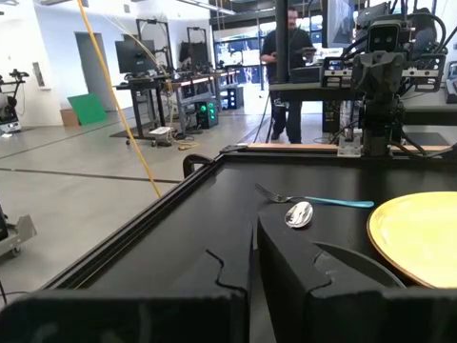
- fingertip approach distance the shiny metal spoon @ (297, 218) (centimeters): 32.3
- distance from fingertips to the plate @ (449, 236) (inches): 15.7
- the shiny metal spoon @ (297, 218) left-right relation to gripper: right
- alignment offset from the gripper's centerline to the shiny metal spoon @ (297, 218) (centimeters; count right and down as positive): [9.6, 16.8]
